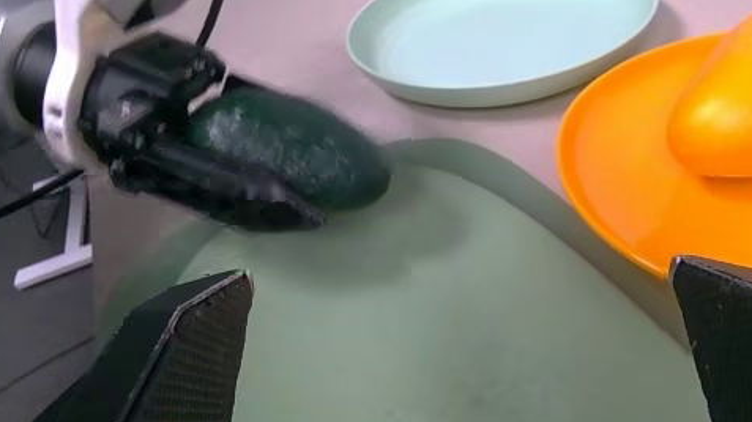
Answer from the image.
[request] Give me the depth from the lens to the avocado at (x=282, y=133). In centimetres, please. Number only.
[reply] 24.8
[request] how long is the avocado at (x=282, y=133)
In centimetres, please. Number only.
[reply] 8.0
